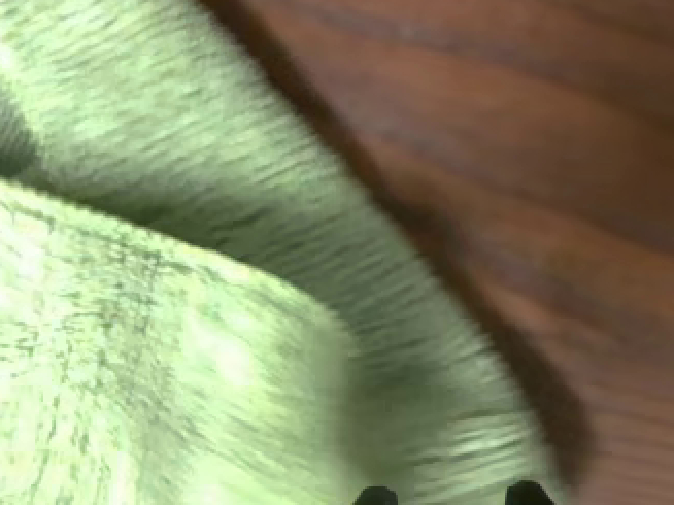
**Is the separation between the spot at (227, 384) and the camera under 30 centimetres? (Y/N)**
Y.

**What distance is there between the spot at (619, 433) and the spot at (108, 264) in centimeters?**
About 11.8 centimetres.

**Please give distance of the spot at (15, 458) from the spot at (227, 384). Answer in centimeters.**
About 5.4 centimetres.

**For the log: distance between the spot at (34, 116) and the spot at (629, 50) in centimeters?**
About 12.3 centimetres.

